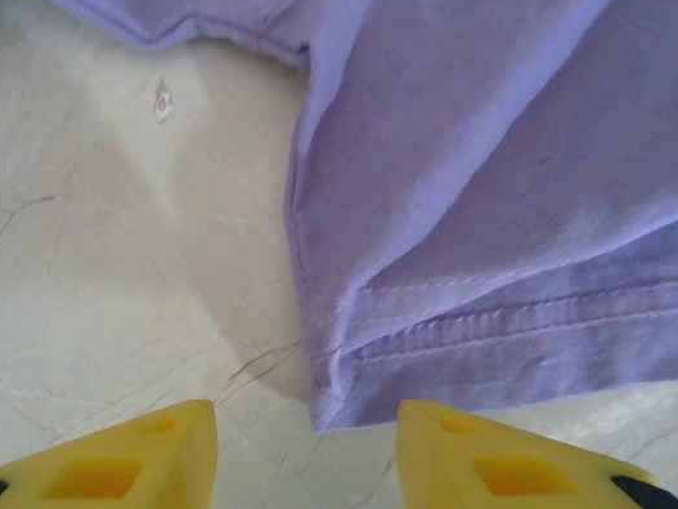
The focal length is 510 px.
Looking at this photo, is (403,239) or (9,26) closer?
(403,239)

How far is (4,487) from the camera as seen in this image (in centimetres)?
6.0

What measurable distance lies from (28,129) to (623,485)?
14.6cm

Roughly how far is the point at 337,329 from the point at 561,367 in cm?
5.2

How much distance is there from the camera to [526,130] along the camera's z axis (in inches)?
4.78

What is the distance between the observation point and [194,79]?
0.421 feet

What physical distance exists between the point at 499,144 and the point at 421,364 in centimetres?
5.4

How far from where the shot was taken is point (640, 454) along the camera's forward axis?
11.7 centimetres

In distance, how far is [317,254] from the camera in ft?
0.384

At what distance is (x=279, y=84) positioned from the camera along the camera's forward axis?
12.8 cm

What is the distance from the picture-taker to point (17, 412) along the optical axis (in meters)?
0.118

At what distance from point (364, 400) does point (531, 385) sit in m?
0.038

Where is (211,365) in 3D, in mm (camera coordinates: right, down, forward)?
(-31, 26, 120)

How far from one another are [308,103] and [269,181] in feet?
0.069

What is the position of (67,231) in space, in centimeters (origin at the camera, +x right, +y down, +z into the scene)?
(-6.9, -0.6, 12.4)

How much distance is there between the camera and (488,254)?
4.42 inches

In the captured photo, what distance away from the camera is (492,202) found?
4.62 inches

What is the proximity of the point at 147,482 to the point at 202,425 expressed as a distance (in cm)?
1.9

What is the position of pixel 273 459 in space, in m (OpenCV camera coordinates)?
(-0.015, 0.047, 0.117)
